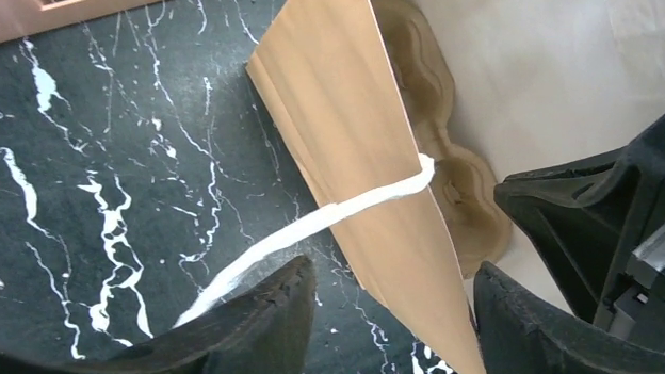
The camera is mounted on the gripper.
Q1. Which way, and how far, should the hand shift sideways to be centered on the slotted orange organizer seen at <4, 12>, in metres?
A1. 0.211m left, roughly.

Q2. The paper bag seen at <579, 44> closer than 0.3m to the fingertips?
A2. yes

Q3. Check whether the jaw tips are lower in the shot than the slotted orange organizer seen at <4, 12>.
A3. Yes.

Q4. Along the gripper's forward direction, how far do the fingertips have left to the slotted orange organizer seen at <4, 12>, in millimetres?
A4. About 158mm.

